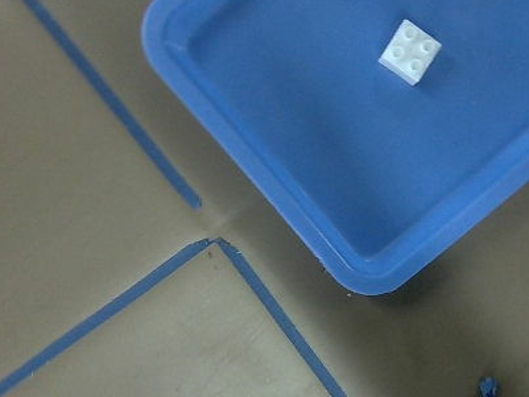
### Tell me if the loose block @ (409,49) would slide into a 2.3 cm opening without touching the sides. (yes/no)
No

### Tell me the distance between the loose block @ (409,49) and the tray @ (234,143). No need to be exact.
Roughly 15 cm

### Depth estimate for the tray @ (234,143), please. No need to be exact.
Roughly 43 cm

